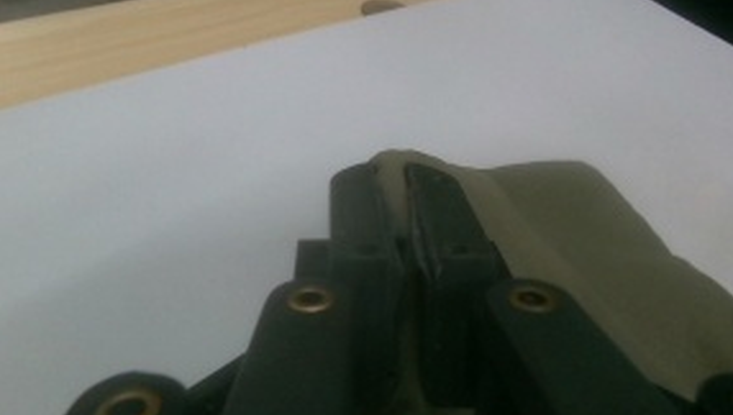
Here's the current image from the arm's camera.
The surface at (239,193) is how far from the camera? A rough figure will do.
244 mm
what is distance of the surface at (311,113) to the camera
A rough figure will do.
292 mm
How far apart, point to point, are the surface at (506,70) and the surface at (249,257)? A rough figure will do.
230 mm
Say the depth of the surface at (590,70). A rough figure will do.
396 mm
what depth is the surface at (185,24) at
A rough figure will do.
353 mm
Measure the straight-line distance from the surface at (590,70) to the surface at (311,113). A rough figure will do.
220 mm
Estimate the distance between the camera and the surface at (506,70). A rough figure will do.
369 mm
What's the camera's distance to the surface at (249,257)? A rough figure will do.
223 mm
